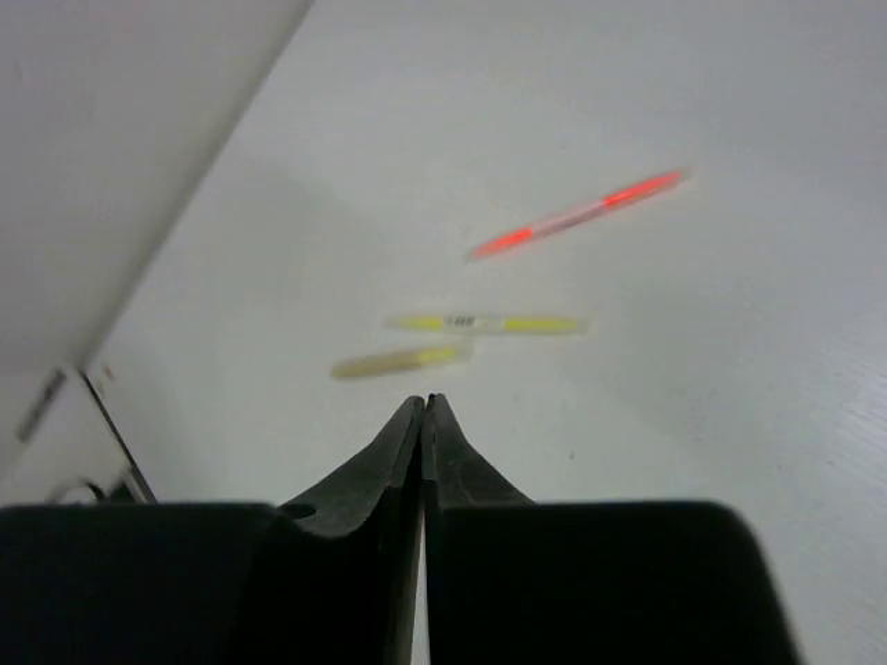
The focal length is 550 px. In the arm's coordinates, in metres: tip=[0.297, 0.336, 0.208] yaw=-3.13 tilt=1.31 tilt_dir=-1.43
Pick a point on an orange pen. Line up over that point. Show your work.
Orange pen: at (647, 187)
Spot straight below the gripper: (584, 487)
Offset right in the image ≈ 0.060 m
Offset up in the image ≈ 0.170 m
Image right, in the arm's axes = (cos(yaw), sin(yaw)) = (cos(-3.13), sin(-3.13)) = (-1.000, -0.012)
Image up, in the arm's axes = (-sin(yaw), cos(yaw)) = (0.012, -1.000)
Move = offset right × image right + offset up × image up = 0.060 × (-1.000, -0.012) + 0.170 × (0.012, -1.000) = (-0.058, -0.171) m
Goal = tip + move = (0.297, 0.336) + (-0.058, -0.171) = (0.239, 0.165) m
Distance to move = √((-0.058)² + (-0.171)²) = 0.181 m
Lined up to begin with (within 0.02 m)? 0.181 ≥ 0.02, so no
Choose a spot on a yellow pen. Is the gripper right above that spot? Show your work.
Yellow pen: at (463, 324)
Spot straight below the gripper: (584, 487)
Offset right in the image ≈ -0.069 m
Offset up in the image ≈ 0.111 m
Image right, in the arm's axes = (cos(yaw), sin(yaw)) = (cos(-3.13), sin(-3.13)) = (-1.000, -0.012)
Image up, in the arm's axes = (-sin(yaw), cos(yaw)) = (0.012, -1.000)
Move = offset right × image right + offset up × image up = -0.069 × (-1.000, -0.012) + 0.111 × (0.012, -1.000) = (0.070, -0.110) m
Goal = tip + move = (0.297, 0.336) + (0.070, -0.110) = (0.367, 0.226) m
Distance to move = √(0.070² + (-0.110)²) = 0.130 m
Lined up (within 0.02 m)? 0.130 ≥ 0.02, so no
